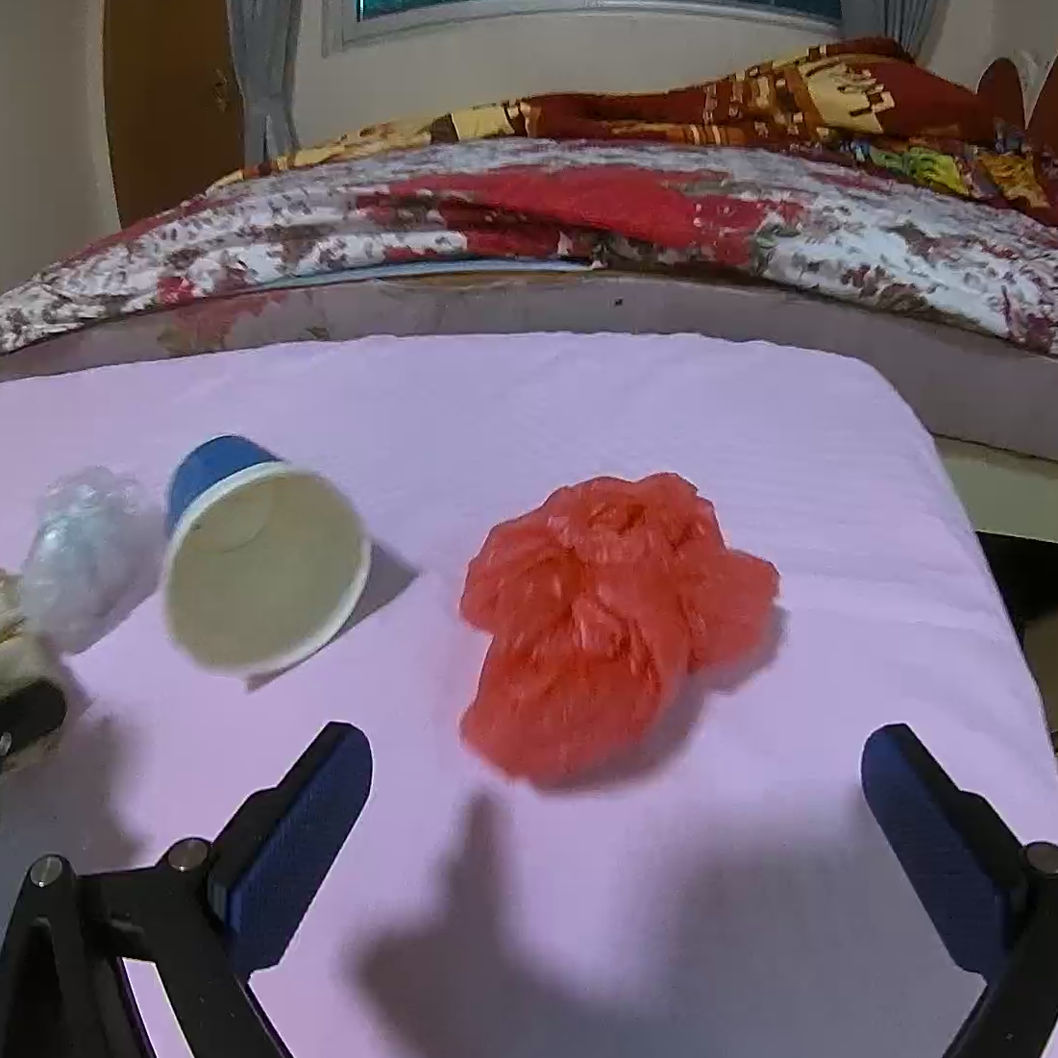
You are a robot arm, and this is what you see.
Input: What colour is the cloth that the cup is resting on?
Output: The cloth is a pale pinkish purple.
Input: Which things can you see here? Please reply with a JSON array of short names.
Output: ["crumpled plastic bag", "paper cup", "crumpled clear plastic", "gripper jaws", "bed with flowered cover", "patterned blanket", "curtains", "window", "brown door"]
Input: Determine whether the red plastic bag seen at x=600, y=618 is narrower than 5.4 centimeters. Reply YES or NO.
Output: NO
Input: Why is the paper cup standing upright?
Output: It isn't; it's lying on its side.
